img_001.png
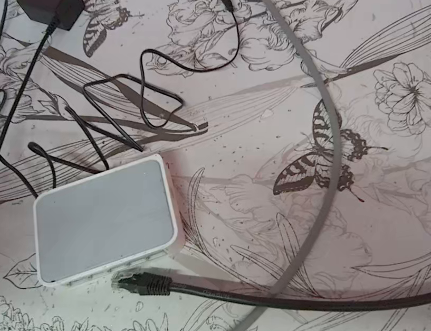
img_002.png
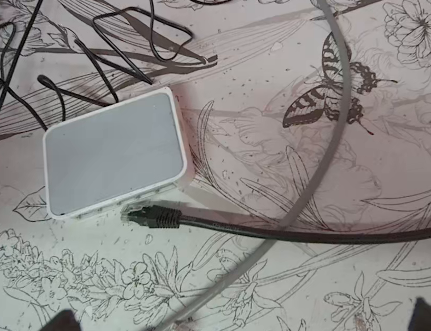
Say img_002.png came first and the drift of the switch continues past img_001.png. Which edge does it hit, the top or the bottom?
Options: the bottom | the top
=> the bottom
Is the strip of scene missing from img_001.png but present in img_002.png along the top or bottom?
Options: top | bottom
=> bottom
